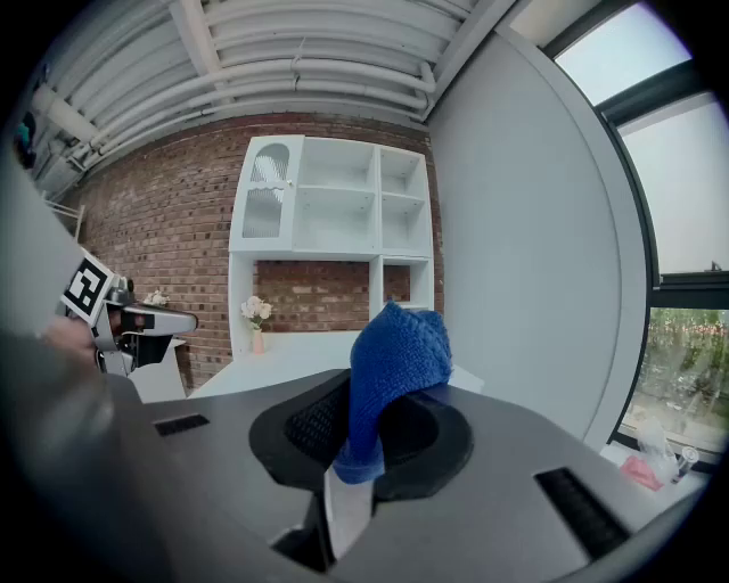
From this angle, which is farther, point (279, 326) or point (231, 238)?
point (279, 326)

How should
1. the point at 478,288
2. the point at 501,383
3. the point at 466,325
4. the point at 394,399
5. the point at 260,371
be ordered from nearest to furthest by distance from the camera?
the point at 394,399, the point at 260,371, the point at 501,383, the point at 478,288, the point at 466,325

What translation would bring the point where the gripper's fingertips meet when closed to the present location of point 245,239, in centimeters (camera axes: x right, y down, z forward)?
(-54.7, -27.4, 57.6)

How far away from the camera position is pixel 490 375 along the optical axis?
0.805m

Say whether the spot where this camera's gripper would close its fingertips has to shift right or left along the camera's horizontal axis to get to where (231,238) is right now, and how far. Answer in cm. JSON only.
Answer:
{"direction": "left", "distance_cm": 61.9}

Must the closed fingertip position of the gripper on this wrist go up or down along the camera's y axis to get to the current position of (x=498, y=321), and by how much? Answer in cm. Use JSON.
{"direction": "down", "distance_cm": 12.7}

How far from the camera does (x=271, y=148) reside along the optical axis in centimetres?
69.9

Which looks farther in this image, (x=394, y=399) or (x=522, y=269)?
(x=522, y=269)

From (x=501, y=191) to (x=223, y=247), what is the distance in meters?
1.705

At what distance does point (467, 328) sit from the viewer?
3.348ft

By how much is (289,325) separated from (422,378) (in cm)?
111.2

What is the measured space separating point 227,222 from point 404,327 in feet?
4.575

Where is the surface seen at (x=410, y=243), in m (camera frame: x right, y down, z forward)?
(0.276, -0.286, 1.064)

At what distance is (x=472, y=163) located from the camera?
86.7 centimetres

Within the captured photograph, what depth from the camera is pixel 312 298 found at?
1068 millimetres

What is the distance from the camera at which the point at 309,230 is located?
992mm

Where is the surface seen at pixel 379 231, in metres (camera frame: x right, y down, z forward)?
(0.063, -0.279, 0.832)

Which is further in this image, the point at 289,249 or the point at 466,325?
the point at 466,325

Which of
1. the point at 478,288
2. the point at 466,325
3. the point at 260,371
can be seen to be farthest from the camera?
the point at 466,325

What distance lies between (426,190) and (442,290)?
2.422ft

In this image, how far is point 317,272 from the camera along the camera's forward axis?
1.073 m

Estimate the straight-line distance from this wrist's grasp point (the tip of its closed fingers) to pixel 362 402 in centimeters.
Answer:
2.8

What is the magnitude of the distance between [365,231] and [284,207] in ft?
1.655

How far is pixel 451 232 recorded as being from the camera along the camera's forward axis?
1159 millimetres

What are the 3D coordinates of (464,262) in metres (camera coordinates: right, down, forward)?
(0.642, -0.169, 1.055)

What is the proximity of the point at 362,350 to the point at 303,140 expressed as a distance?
109.0 centimetres

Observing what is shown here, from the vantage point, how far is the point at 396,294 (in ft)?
3.903
